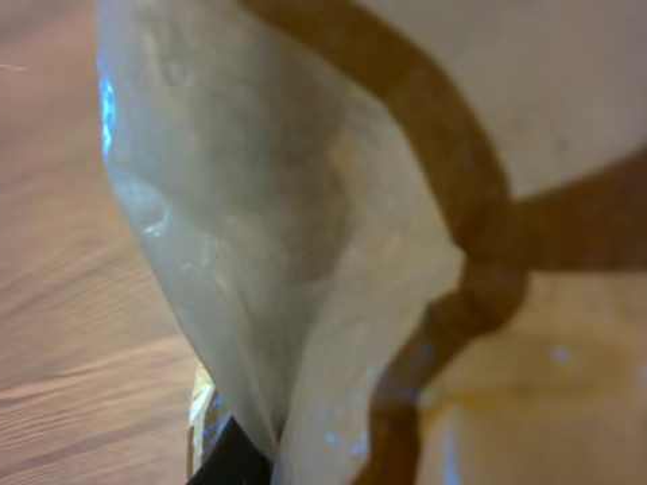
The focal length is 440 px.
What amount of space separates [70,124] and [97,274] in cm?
16.5

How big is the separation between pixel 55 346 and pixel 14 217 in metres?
0.145

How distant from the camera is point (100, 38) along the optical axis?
1.477ft

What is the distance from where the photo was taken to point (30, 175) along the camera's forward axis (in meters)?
0.447

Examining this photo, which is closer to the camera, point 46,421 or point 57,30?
point 46,421

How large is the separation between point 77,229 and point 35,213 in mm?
51

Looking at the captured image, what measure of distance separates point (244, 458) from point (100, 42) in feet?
1.686

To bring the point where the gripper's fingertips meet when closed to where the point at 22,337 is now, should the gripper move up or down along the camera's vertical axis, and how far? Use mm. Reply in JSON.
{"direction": "down", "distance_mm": 64}

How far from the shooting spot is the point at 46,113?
0.453m

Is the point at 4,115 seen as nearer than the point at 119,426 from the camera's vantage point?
No

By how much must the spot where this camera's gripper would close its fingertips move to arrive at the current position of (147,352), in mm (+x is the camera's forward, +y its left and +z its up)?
(333, 171, -76)

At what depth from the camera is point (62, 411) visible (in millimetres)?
423

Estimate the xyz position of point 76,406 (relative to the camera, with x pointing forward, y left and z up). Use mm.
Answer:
(424, 249, -165)

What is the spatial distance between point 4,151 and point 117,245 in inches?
6.60

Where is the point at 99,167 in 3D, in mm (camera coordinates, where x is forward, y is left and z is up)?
(446, 237, 79)

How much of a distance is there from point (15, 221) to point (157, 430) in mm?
264

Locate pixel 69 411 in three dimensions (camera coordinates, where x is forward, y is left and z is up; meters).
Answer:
(0.423, 0.256, -0.170)

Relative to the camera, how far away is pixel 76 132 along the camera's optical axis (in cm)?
45.0

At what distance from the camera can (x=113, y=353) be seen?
0.428 metres

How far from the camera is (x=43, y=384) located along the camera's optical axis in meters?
0.426

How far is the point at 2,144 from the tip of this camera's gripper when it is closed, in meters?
0.513

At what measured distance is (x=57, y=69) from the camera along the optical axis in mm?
457

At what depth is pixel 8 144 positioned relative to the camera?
17.71 inches
